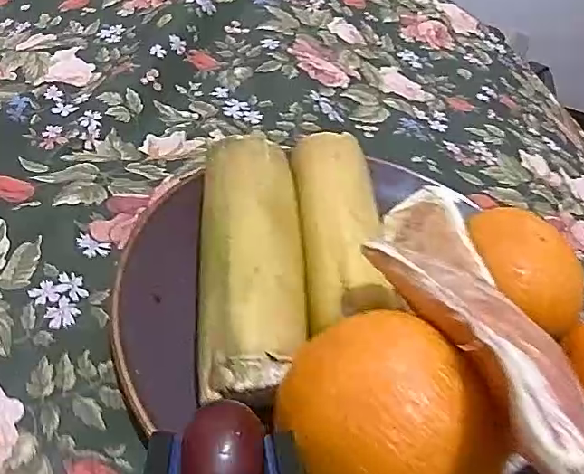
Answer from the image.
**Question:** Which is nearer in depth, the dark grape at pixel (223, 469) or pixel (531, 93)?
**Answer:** The dark grape at pixel (223, 469).

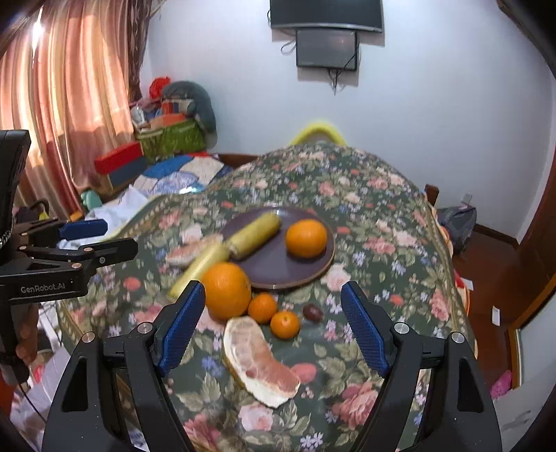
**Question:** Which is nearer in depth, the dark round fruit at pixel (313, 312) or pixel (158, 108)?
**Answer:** The dark round fruit at pixel (313, 312).

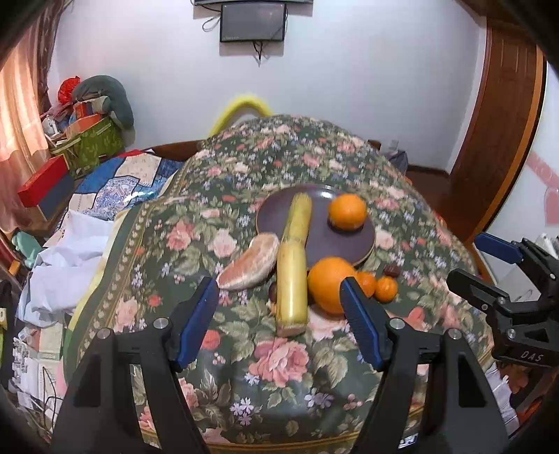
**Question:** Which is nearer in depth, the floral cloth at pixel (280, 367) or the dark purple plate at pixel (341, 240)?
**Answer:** The floral cloth.

